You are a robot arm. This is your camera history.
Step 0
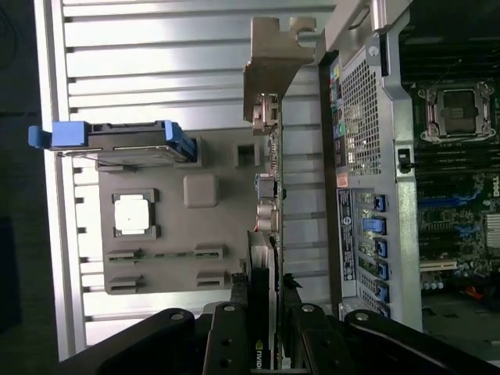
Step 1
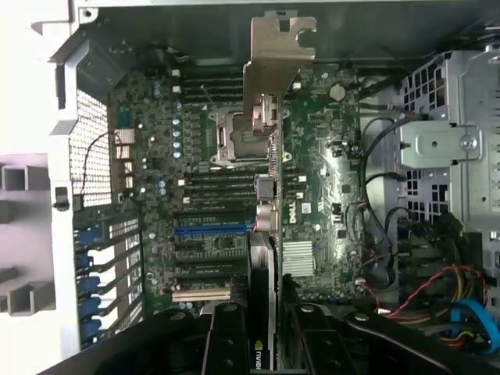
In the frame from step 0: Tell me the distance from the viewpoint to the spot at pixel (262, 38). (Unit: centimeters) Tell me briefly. That's 11.3 centimeters.
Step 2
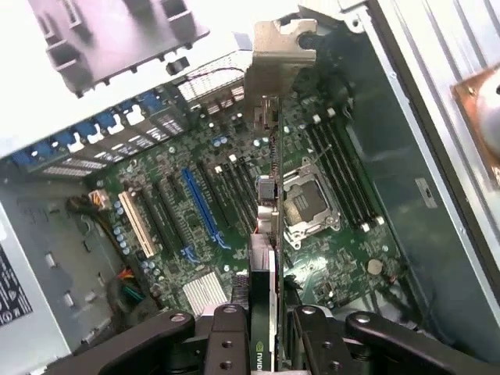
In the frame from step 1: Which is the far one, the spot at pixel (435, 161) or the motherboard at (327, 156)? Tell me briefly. My answer is the motherboard at (327, 156).
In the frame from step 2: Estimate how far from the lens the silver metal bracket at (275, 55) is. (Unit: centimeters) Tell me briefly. Close to 11.2 centimeters.
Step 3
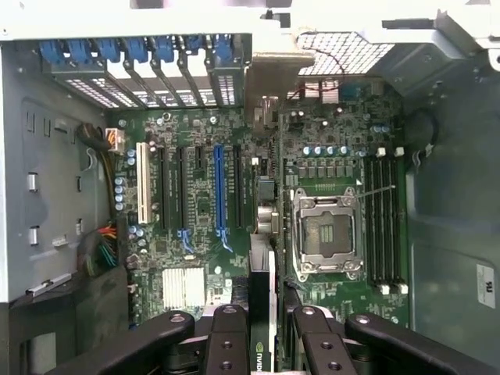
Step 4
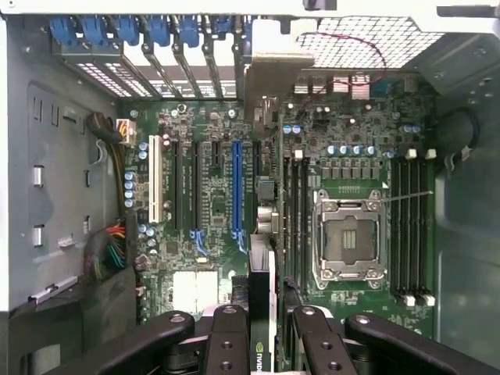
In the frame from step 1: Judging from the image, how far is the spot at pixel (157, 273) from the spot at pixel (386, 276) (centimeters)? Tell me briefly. About 29.2 centimeters apart.
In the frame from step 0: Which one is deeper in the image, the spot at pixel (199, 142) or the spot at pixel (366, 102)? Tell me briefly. The spot at pixel (199, 142) is further.
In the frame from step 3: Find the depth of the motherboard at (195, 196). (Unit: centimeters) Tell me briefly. Approximately 33.8 centimeters.
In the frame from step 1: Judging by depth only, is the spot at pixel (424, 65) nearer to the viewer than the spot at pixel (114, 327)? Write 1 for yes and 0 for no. 0
